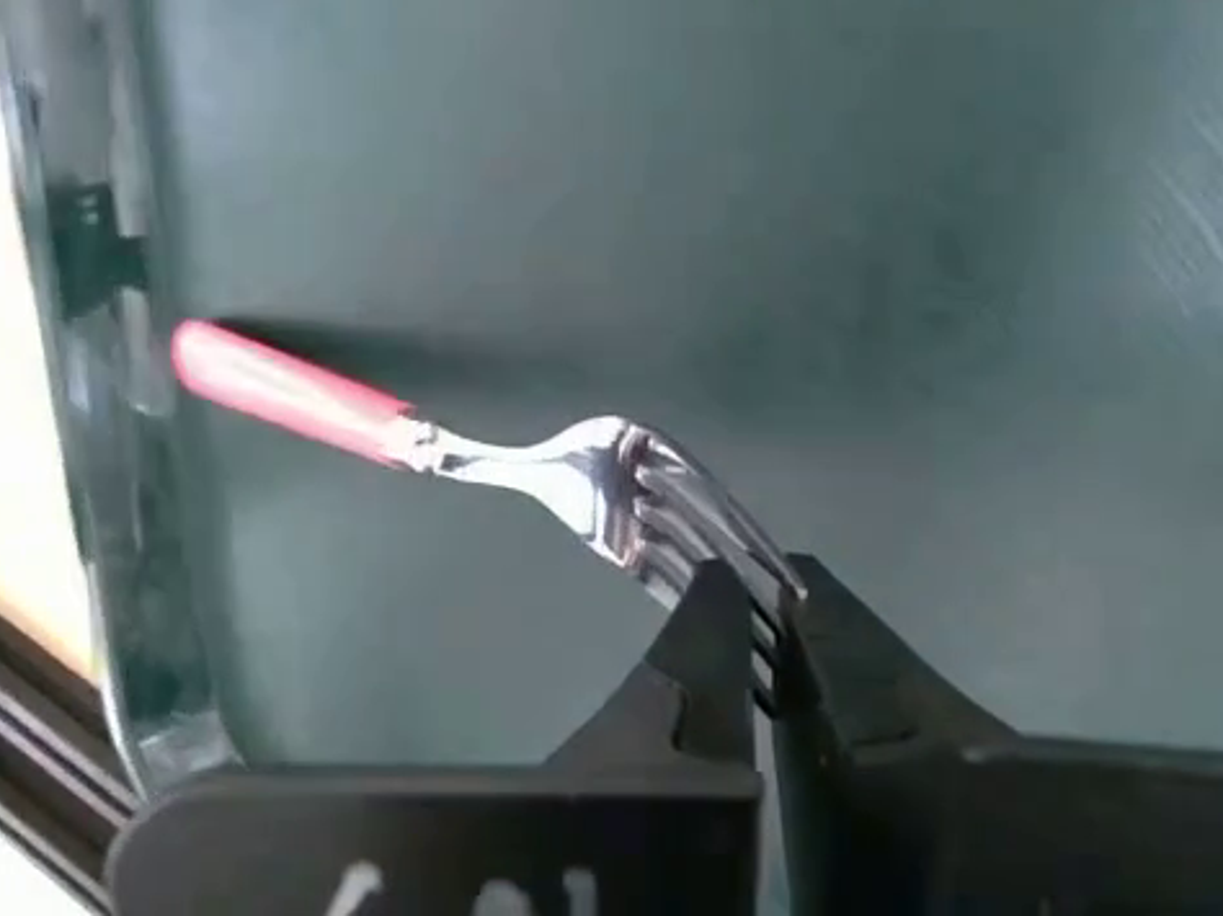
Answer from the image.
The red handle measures 1.5 centimeters across.
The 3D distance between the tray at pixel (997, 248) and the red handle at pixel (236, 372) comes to 16.3 centimeters.
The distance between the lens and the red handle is 19.2 centimeters.
